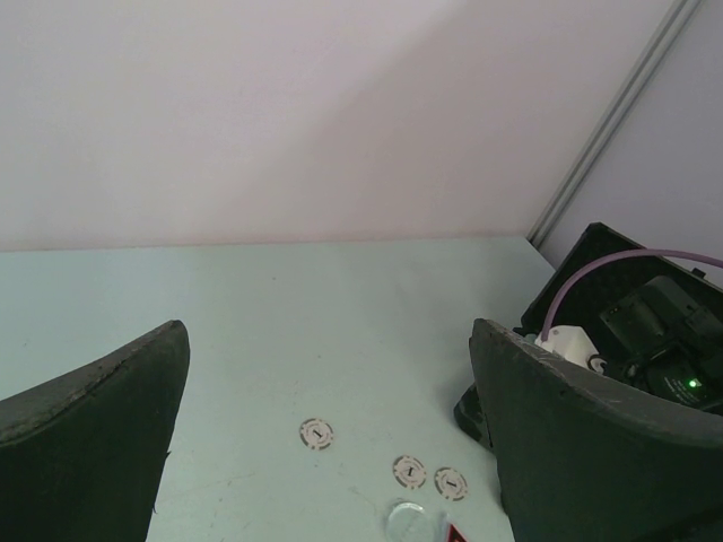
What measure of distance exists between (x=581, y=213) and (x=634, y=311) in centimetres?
60.6

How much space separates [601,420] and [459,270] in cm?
85.4

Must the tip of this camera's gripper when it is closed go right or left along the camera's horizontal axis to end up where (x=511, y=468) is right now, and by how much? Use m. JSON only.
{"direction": "right", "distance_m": 0.046}

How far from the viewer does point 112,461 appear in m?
0.094

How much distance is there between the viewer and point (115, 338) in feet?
1.955

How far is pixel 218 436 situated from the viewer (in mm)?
542

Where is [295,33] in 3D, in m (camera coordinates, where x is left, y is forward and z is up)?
(0.084, 0.608, 0.301)

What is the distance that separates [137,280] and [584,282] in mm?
671

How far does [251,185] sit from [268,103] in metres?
0.132

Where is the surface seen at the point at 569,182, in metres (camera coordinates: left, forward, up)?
(-0.423, 1.013, 0.181)

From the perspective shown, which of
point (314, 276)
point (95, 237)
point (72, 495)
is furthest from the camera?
point (314, 276)

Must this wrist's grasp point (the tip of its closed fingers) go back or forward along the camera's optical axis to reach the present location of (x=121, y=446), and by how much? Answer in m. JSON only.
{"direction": "back", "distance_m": 0.051}

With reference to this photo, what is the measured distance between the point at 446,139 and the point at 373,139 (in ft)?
0.451

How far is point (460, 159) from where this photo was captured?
0.865 metres

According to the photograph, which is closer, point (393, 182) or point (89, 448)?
point (89, 448)

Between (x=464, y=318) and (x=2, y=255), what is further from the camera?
(x=464, y=318)

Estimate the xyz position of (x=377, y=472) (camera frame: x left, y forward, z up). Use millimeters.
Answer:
(-18, 569, -236)

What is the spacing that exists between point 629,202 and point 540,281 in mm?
214

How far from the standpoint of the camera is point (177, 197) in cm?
69.7

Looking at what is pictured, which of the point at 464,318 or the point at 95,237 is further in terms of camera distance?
the point at 464,318

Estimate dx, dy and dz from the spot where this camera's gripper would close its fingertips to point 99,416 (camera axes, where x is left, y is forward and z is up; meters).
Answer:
(0.040, -0.060, -0.009)

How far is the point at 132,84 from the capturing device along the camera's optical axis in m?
0.573

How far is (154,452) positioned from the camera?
11.6cm

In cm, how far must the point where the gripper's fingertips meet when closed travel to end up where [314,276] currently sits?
64.7

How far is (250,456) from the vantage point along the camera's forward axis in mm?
536

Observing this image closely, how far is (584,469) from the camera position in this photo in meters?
0.083

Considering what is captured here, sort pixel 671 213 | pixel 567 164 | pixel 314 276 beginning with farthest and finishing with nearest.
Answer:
pixel 567 164, pixel 671 213, pixel 314 276
